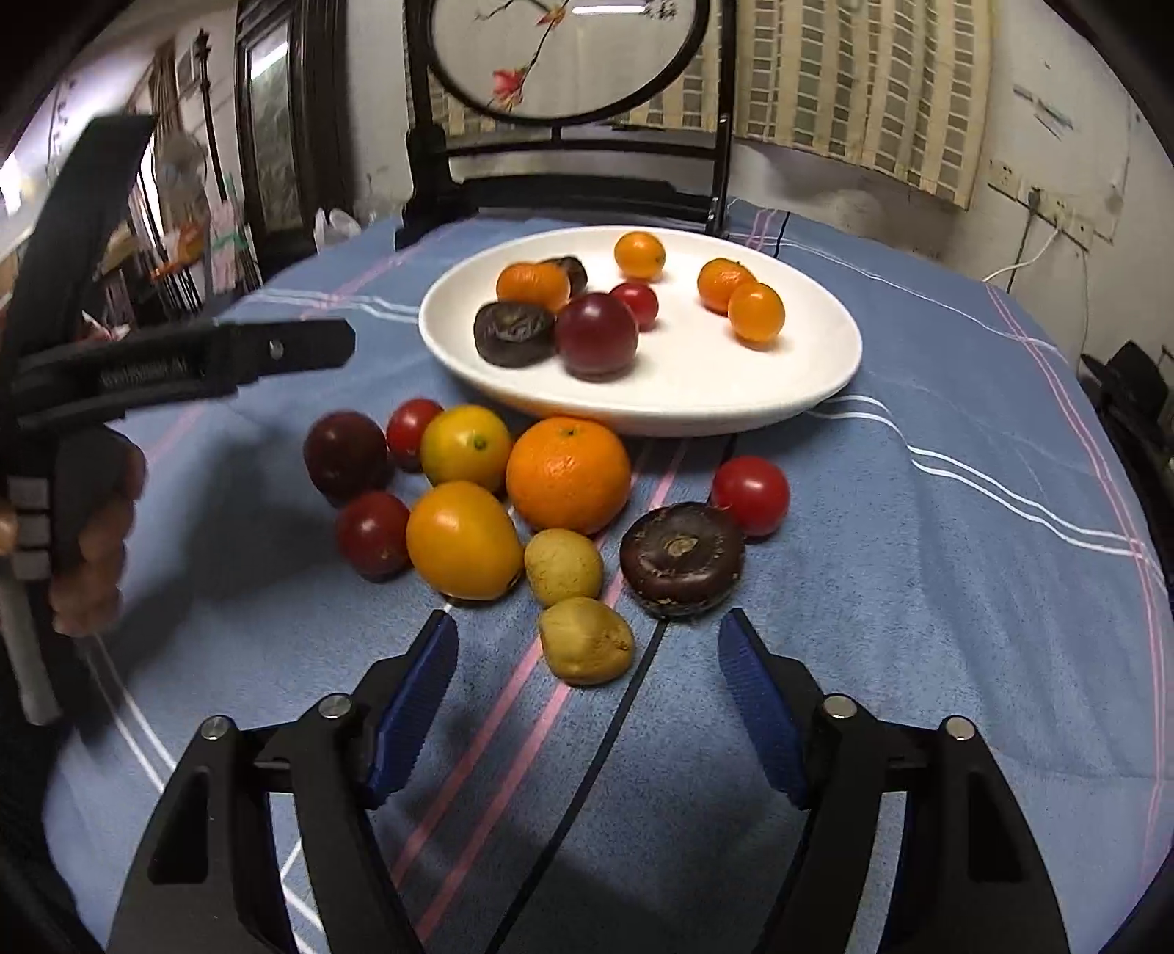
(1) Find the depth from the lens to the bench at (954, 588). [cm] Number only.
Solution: 14.4
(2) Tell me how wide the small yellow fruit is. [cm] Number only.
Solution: 2.6
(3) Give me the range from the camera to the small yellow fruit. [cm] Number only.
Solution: 11.9
